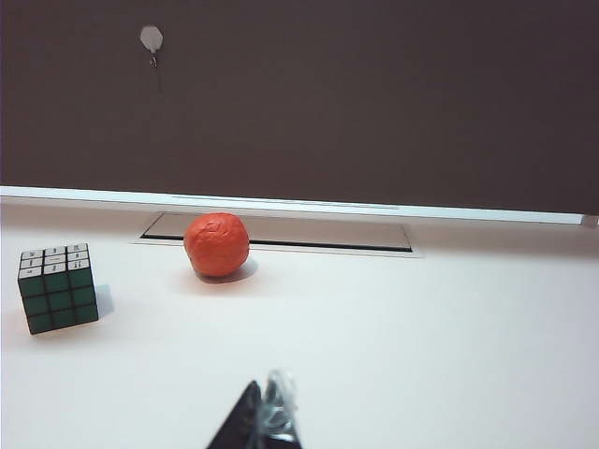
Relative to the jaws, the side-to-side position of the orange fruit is 9.3 cm left.
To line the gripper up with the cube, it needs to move 21.4 cm left.
